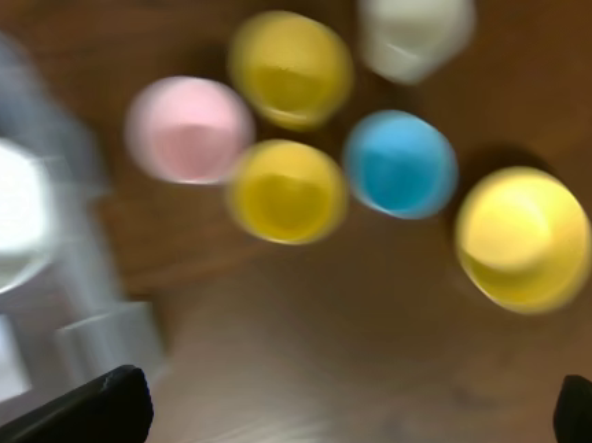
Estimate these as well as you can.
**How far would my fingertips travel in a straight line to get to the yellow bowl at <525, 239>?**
0.383 m.

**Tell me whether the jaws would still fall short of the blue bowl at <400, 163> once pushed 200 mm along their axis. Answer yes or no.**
Yes.

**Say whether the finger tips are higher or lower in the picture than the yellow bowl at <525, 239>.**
Lower.

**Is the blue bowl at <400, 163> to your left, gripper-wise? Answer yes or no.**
No.

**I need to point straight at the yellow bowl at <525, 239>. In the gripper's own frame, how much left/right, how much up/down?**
Right by 0.172 m / down by 0.103 m.

